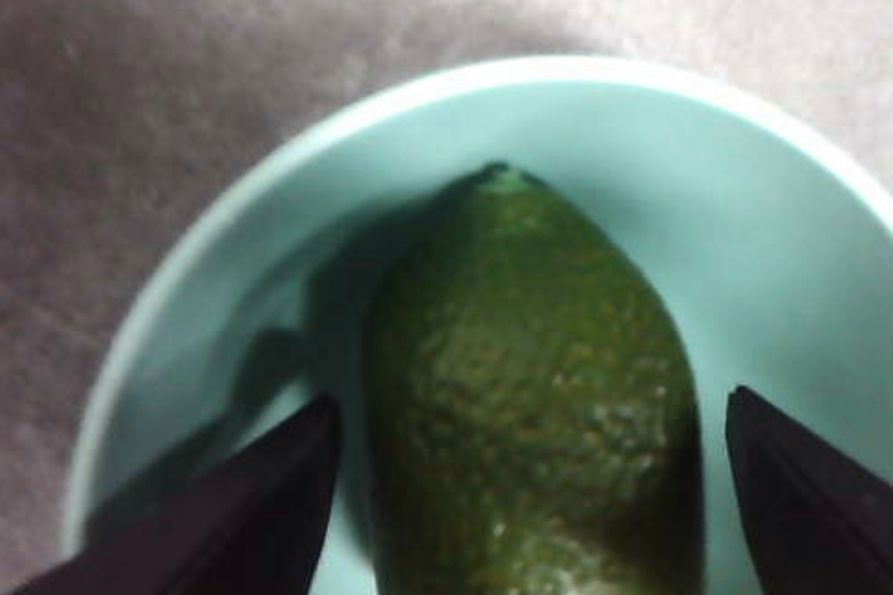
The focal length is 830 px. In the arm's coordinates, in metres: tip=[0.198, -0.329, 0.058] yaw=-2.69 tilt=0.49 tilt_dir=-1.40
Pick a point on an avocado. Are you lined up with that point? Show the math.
Avocado: at (533, 407)
Spot straight below the gripper: (543, 415)
Offset right in the picture ≈ -0.005 m
Offset up in the picture ≈ 0.004 m
Picture right, in the arm's axes = (cos(yaw), sin(yaw)) = (cos(-2.69), sin(-2.69)) = (-0.900, -0.436)
Picture up, in the arm's axes = (-sin(yaw), cos(yaw)) = (0.436, -0.900)
Move = offset right · picture right + offset up · picture up = -0.005 · (-0.900, -0.436) + 0.004 · (0.436, -0.900) = (0.006, -0.001) m
Goal = tip + move = (0.198, -0.329) + (0.006, -0.001) = (0.204, -0.330) m
Distance to move = √(0.006² + (-0.001)²) = 0.006 m
Lined up (within 0.02 m)? 0.006 < 0.02, so yes
